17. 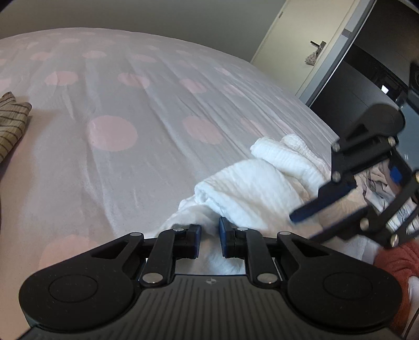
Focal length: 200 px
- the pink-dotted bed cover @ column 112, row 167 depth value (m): 0.20
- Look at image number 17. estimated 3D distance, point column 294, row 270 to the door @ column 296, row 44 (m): 2.44
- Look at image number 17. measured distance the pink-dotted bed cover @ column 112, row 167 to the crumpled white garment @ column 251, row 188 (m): 0.15
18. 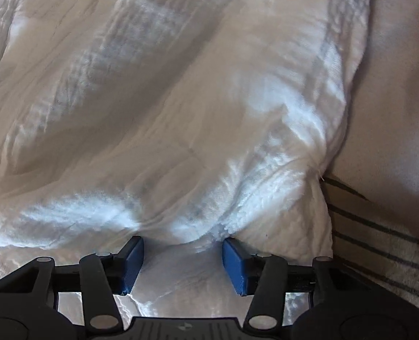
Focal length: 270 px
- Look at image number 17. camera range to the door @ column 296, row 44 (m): 1.72
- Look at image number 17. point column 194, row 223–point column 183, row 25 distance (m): 2.01
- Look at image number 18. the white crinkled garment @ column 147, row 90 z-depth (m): 0.14
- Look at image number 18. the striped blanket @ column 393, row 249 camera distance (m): 0.10
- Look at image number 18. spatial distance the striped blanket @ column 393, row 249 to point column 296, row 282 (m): 0.06
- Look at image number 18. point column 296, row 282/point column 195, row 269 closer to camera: point column 296, row 282
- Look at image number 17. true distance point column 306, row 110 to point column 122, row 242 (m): 1.08
